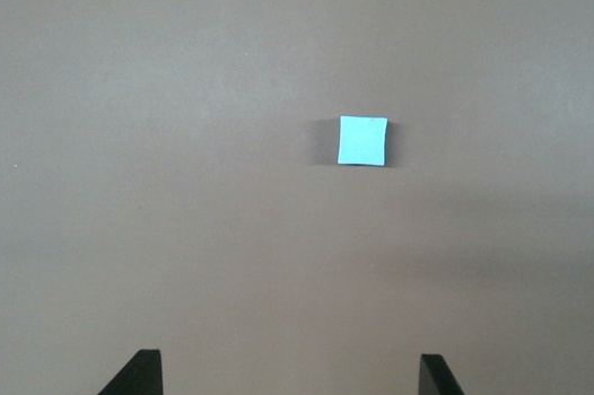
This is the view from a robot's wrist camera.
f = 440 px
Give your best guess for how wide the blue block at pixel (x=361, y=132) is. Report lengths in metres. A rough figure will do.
Maybe 0.05 m.
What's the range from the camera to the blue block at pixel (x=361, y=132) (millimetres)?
Estimated at 543 mm.
